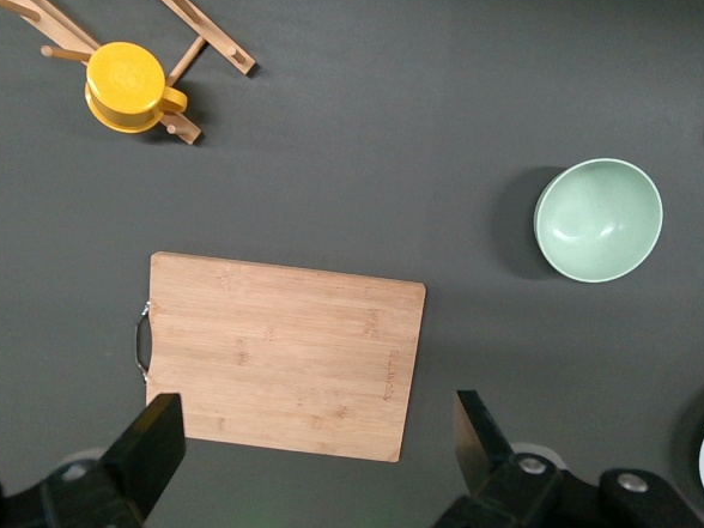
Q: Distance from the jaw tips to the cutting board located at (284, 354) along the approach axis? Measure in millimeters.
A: Measured along the approach axis, the fingertips are short of the cutting board located at (284, 354) by 402 mm.
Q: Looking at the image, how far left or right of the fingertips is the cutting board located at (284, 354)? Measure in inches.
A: Lining my fingers up with the cutting board located at (284, 354) takes a sideways move of 2.8 in left.
